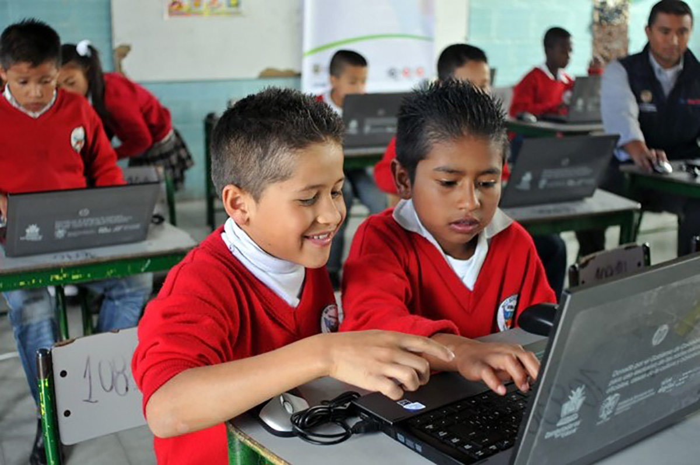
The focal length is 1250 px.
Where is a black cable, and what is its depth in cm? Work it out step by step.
Position in the image: (329, 416)
Opposite edges: (291, 427), (375, 422)
Span in the image = sqrt((375 - 291)^2 + (427 - 422)^2) = 84 px
Physical span: about 11.1 cm
Depth = focal length * physical span / span in the image = 1250 * 11.1 / 84 = 165.2 cm
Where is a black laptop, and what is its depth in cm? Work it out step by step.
Position in the image: (557, 170)
Opposite edges: (500, 196), (616, 143)
Span in the image = sqrt((616 - 500)^2 + (196 - 143)^2) = 128 px
Physical span: about 34.3 cm
Depth = focal length * physical span / span in the image = 1250 * 34.3 / 128 = 335.0 cm
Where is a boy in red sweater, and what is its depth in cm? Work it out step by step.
Position in the image: (448, 240)
Opposite edges: (437, 82), (456, 370)
Span in the image = sqrt((456 - 437)^2 + (370 - 82)^2) = 289 px
Physical span: about 49.5 cm
Depth = focal length * physical span / span in the image = 1250 * 49.5 / 289 = 214.1 cm
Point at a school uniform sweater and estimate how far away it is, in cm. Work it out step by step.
Position in the image: (433, 287)
Opposite edges: (344, 280), (548, 285)
Span in the image = sqrt((548 - 344)^2 + (285 - 280)^2) = 204 px
Physical span: about 34.8 cm
Depth = focal length * physical span / span in the image = 1250 * 34.8 / 204 = 213.2 cm
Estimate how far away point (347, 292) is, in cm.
201.2
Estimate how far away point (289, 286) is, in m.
1.906
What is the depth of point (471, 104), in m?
2.166
